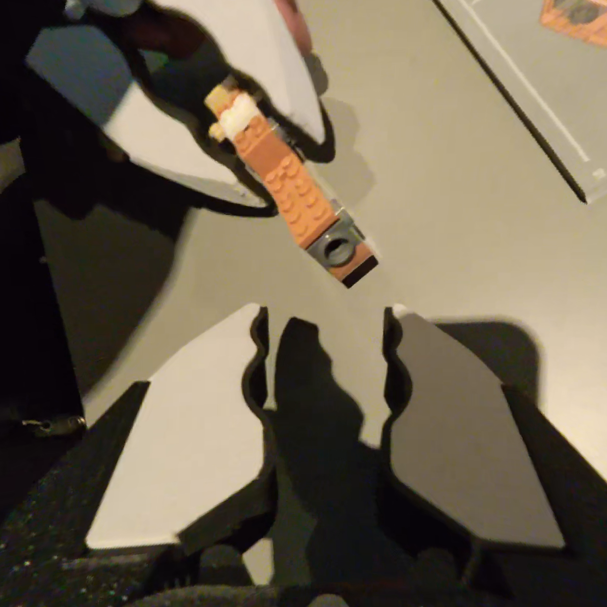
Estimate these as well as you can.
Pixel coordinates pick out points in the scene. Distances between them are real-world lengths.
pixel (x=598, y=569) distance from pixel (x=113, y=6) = 21.8 centimeters
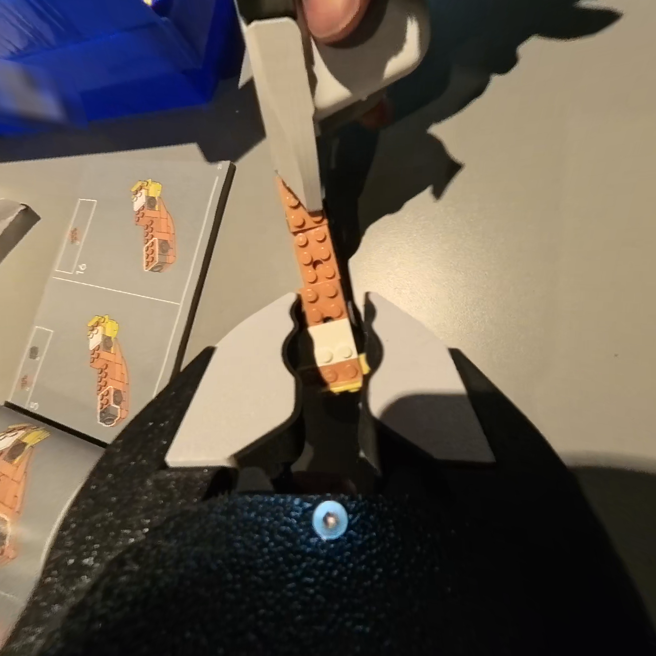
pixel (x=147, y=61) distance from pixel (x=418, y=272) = 19.7 centimeters
